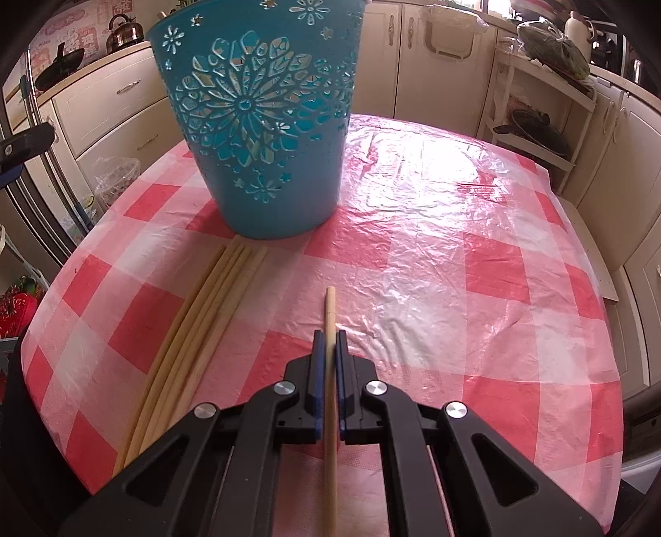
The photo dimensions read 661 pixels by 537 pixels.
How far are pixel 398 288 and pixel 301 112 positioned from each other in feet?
0.37

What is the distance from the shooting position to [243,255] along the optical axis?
168 millimetres

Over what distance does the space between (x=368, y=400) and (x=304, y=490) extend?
0.06 m

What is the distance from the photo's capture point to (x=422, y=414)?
0.231 ft

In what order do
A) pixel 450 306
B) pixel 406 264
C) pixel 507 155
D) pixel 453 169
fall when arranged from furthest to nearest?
pixel 507 155 → pixel 453 169 → pixel 406 264 → pixel 450 306

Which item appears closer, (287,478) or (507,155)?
(287,478)

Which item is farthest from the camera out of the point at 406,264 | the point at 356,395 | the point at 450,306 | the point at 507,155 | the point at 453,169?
the point at 507,155

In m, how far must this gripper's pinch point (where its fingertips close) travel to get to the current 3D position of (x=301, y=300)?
0.03

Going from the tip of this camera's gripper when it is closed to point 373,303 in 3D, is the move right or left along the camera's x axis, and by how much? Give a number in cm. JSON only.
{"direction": "right", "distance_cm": 2.3}

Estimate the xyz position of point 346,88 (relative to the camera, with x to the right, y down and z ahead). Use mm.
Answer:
(9, -104, 112)

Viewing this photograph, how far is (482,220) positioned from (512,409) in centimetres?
15.2

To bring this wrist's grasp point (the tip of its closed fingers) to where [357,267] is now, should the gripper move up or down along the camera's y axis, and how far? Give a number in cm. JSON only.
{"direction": "up", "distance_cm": 4.2}

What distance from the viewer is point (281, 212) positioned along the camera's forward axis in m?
0.16

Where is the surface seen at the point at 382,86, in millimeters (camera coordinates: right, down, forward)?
(215, -782, 817)

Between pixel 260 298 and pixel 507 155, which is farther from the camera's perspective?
pixel 507 155

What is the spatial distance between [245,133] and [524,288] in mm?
203

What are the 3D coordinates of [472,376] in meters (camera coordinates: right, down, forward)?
(0.076, 0.054, 0.113)

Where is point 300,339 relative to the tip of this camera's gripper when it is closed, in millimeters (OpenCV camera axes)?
(-17, -3, 3)

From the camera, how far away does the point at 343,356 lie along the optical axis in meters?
0.10

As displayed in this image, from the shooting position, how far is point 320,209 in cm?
17.3

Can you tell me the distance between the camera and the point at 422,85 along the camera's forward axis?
74.9cm

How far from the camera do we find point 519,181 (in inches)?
8.92

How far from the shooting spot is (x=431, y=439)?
0.06 meters

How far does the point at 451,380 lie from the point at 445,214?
0.13 meters

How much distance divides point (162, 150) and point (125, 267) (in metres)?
1.30

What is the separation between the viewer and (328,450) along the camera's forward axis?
0.10 m

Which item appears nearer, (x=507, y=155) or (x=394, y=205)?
(x=394, y=205)
